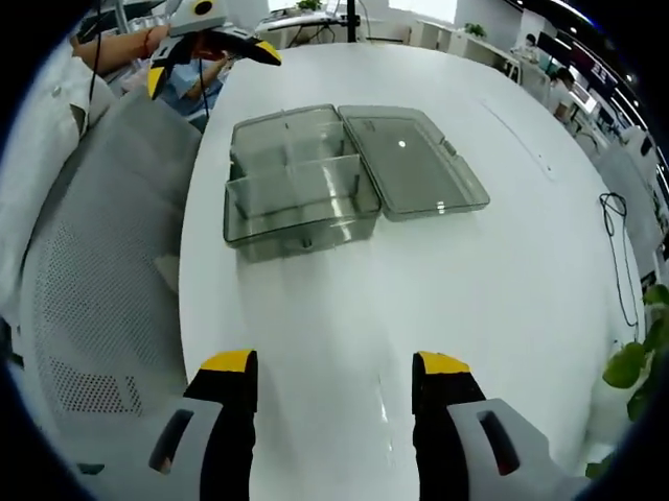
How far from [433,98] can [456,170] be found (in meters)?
0.243

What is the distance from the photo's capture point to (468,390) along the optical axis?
6.2cm

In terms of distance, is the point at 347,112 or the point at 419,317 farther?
the point at 347,112

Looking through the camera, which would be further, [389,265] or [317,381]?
[389,265]

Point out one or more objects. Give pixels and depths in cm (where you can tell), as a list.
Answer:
- grey mesh chair (95, 314)
- box (304, 192): 19.0 cm

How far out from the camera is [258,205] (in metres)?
0.187

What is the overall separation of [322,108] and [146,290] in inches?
10.51

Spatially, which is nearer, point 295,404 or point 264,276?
point 295,404

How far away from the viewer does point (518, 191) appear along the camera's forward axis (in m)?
0.217

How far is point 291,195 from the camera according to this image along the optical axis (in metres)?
0.189

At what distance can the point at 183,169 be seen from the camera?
0.246 metres

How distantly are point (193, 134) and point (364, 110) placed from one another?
26.5cm

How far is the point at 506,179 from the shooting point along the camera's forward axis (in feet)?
0.737

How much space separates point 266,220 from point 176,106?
0.941 metres

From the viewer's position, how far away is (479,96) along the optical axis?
1.125ft

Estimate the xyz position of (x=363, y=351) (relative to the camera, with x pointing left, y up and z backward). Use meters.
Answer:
(-0.021, -0.071, -0.153)

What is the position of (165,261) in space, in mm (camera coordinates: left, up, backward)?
(185, -7, -190)

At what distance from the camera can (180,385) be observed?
13.7 centimetres
